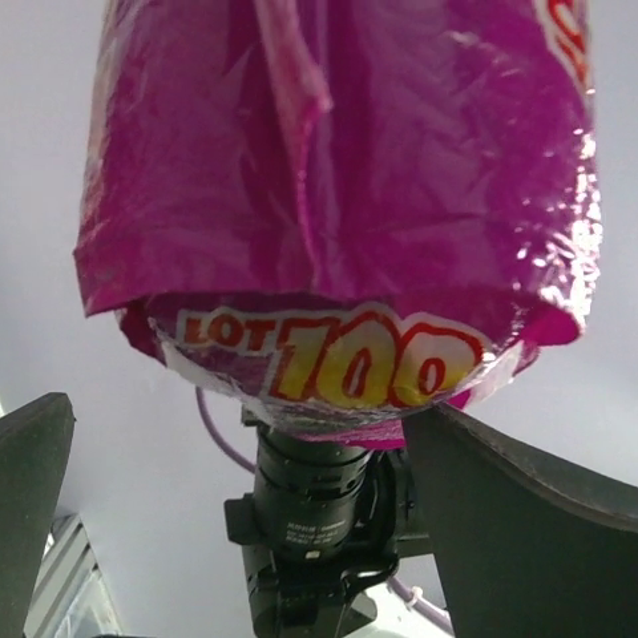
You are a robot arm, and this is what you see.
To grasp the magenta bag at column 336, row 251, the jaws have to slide right.
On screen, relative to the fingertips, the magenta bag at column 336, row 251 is higher.
